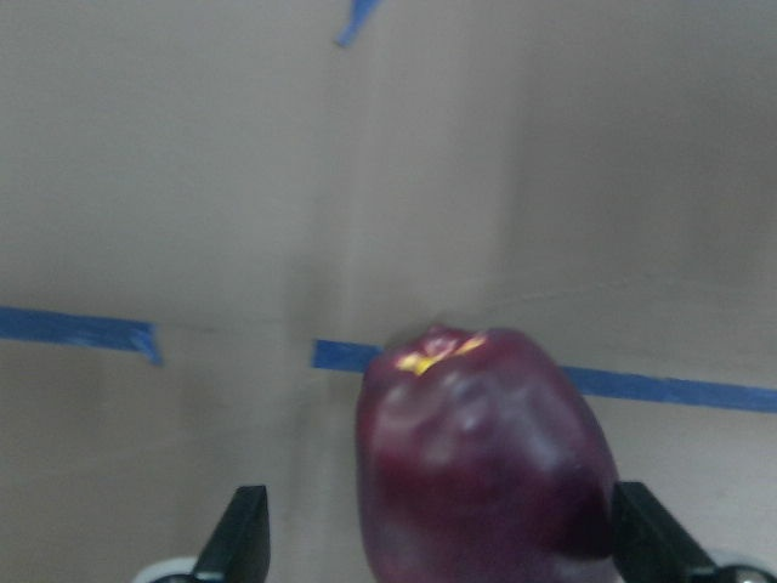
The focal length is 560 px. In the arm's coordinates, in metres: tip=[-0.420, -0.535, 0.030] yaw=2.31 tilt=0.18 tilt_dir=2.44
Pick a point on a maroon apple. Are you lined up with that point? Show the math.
Maroon apple: pixel (487, 473)
Where the gripper would land: (431, 489)
Gap right in the picture ≈ 0.015 m
Gap up in the picture ≈ 0.005 m
Picture right, in the arm's axes = (cos(yaw), sin(yaw)) = (cos(2.31), sin(2.31)) = (-0.674, 0.739)
Picture up, in the arm's axes = (-sin(yaw), cos(yaw)) = (-0.739, -0.674)
Move = gap right × picture right + gap up × picture up = 0.015 × (-0.674, 0.739) + 0.005 × (-0.739, -0.674) = (-0.014, 0.008) m
Goal = tip + move = (-0.420, -0.535) + (-0.014, 0.008) = (-0.434, -0.527) m
Distance to move = √((-0.014)² + 0.008²) = 0.016 m
Lined up (within 0.02 m)? 0.016 < 0.02, so yes
